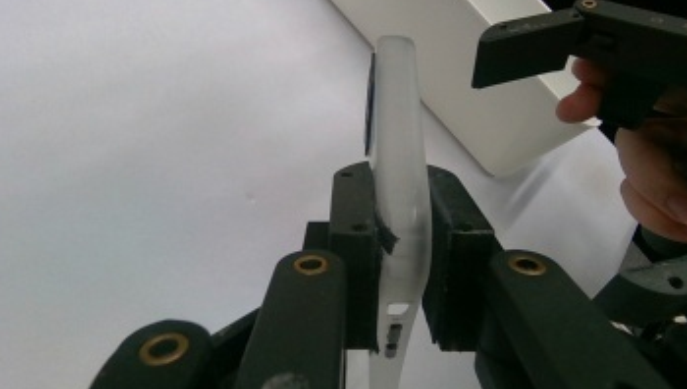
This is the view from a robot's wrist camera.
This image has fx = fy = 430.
**Question:** Which is more close to camera, the point at (154, 38) or the point at (85, 120)?
1) the point at (85, 120) 2) the point at (154, 38)
**Answer:** 1

**Question:** From the camera's viewpoint, is the point at (110, 130) closer in than the point at (260, 116)?
1) Yes 2) No
**Answer:** 1

**Question:** what depth is the point at (334, 75) at
1) 344 mm 2) 178 mm
**Answer:** 1

